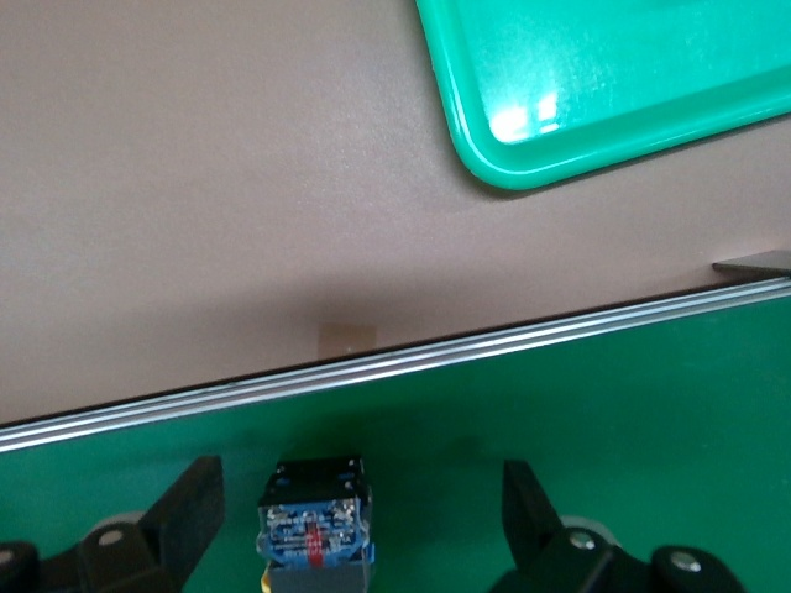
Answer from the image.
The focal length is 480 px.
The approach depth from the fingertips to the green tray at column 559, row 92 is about 3.1 inches.
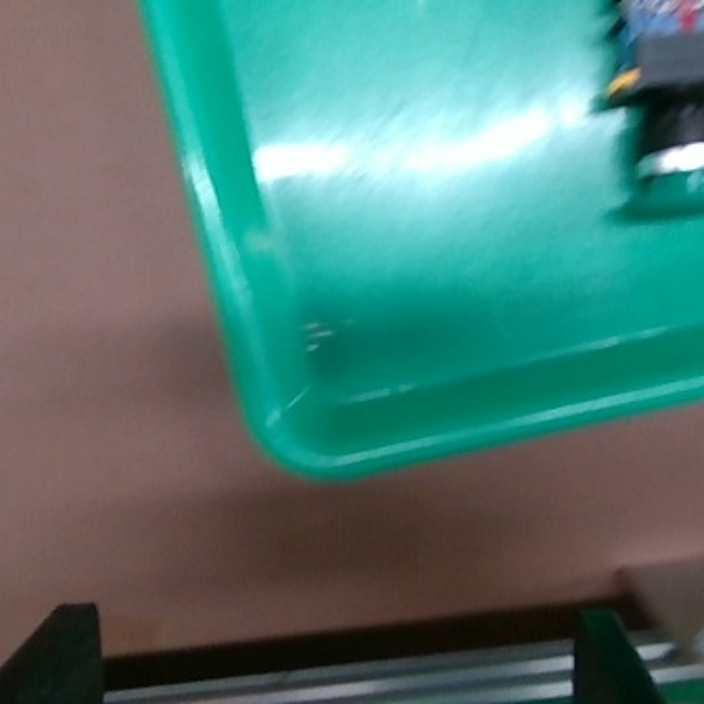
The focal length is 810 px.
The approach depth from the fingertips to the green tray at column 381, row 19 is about 4.9 inches.
